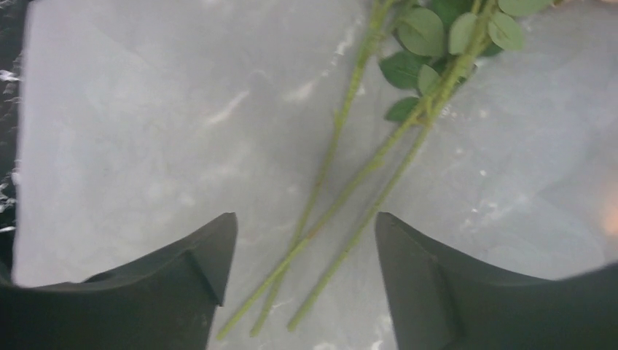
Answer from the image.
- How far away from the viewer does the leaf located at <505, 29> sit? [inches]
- 8.7 inches
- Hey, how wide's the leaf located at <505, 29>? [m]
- 0.019 metres
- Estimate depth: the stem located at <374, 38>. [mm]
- 254 millimetres
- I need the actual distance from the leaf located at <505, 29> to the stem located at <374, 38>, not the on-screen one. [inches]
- 3.7 inches
